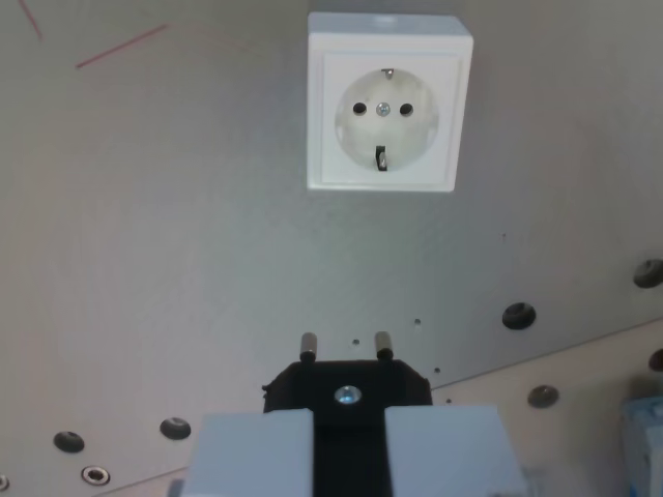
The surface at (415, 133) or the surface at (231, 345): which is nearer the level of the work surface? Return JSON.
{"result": "surface at (231, 345)"}
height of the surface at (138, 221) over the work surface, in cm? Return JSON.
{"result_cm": 0.0}
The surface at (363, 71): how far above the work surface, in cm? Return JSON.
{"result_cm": 5.2}
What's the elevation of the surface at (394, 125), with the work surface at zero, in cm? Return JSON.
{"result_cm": 3.4}
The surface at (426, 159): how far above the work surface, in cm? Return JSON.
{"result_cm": 5.2}
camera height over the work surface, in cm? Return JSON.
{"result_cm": 28.8}
